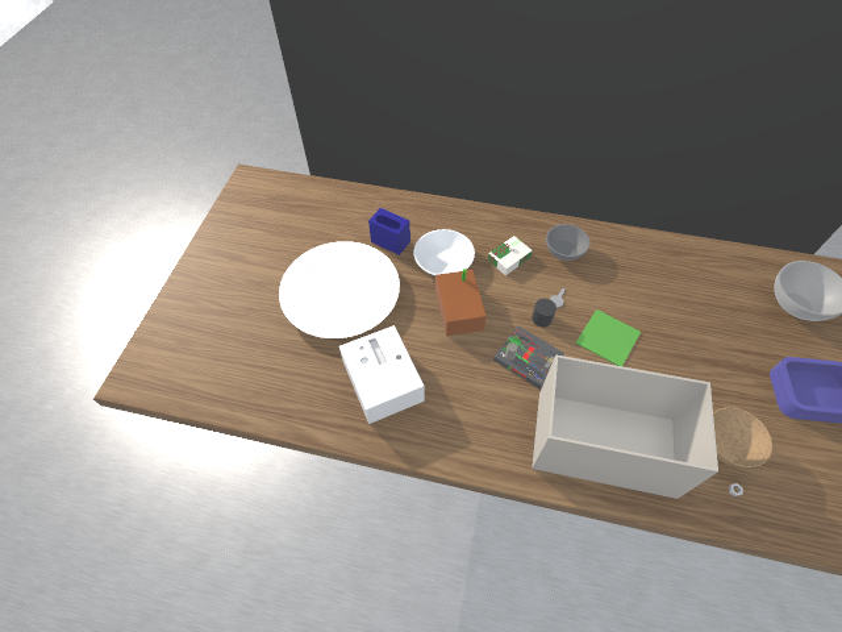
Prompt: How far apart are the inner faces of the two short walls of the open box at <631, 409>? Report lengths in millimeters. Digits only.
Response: 207

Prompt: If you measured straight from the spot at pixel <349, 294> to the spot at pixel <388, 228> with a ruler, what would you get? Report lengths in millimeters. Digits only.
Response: 145

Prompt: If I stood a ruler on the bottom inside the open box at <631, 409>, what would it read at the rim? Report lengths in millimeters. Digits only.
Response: 128

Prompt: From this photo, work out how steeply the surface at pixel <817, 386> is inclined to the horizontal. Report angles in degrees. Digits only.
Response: 0

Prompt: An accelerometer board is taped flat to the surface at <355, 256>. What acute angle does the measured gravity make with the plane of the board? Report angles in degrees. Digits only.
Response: 66

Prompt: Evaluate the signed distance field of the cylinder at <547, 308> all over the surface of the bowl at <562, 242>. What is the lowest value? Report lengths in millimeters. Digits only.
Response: 107

